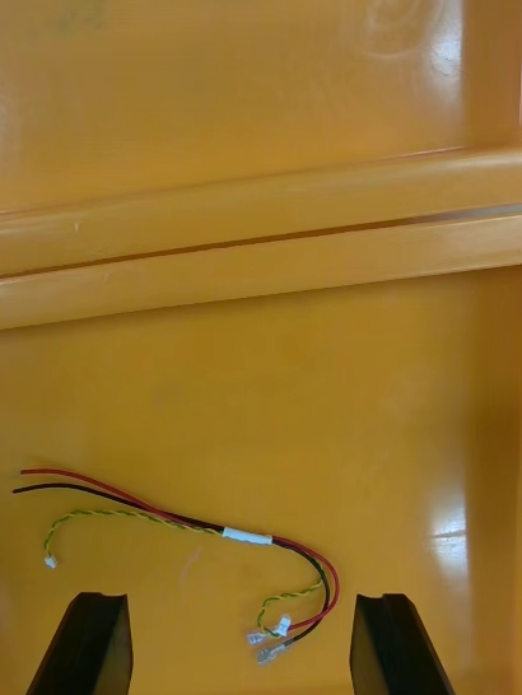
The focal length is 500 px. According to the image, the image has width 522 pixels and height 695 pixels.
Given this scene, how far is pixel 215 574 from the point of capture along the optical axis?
250mm

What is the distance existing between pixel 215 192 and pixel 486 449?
17.7 centimetres

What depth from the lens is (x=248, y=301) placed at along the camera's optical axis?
0.214m

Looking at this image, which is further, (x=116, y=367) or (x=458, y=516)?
(x=458, y=516)

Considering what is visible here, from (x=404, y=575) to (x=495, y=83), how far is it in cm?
22.5

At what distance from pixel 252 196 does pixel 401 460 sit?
0.494ft

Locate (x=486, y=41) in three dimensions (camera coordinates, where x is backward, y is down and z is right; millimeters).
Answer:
(-192, -114, 84)

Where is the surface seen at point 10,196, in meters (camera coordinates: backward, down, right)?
(-0.202, -0.061, -0.102)

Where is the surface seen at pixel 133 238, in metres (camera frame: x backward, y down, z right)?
(-0.145, -0.031, -0.037)

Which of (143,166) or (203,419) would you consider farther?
(203,419)

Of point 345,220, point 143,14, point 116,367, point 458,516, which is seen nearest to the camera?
point 345,220

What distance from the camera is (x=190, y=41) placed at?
0.189m

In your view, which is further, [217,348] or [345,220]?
[217,348]

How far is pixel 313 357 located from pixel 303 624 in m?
0.147

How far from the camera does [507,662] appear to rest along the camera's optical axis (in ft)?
0.891

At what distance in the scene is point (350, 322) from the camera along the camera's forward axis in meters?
0.218

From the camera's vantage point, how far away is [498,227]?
14.4cm

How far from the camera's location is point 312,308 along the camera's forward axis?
0.216 metres

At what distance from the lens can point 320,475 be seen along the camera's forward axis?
0.779ft

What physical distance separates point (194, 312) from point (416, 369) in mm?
101

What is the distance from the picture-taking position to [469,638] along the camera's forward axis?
10.47 inches

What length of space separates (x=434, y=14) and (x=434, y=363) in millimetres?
135

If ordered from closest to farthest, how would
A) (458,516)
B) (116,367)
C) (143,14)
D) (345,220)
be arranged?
(345,220), (143,14), (116,367), (458,516)
